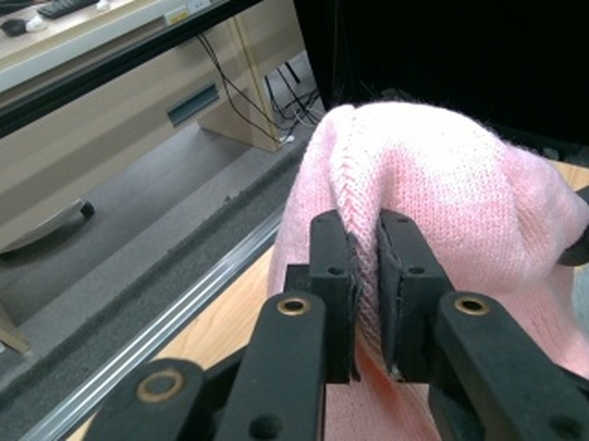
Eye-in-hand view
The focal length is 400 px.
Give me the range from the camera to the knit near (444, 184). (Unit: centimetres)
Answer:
11.1 centimetres.
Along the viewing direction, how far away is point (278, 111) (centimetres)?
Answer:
190.5 centimetres.
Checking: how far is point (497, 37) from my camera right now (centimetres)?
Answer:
107.4 centimetres.
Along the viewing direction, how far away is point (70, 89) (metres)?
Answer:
0.835 metres.
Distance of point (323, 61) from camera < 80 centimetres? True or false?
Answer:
False.
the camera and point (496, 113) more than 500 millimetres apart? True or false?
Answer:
True.
